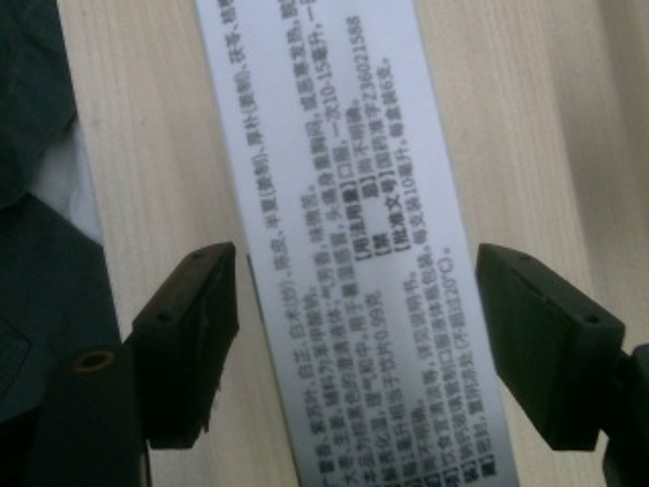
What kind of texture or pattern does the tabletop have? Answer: light wood grain
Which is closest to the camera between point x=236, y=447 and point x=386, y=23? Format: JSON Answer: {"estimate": "point x=386, y=23"}
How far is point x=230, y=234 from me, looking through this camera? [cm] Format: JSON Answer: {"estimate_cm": 14.6}
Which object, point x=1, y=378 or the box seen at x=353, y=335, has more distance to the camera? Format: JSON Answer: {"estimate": "point x=1, y=378"}
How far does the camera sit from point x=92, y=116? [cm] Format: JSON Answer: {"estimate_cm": 14.4}
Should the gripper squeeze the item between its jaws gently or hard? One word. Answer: gently
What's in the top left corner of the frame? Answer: dark clothing
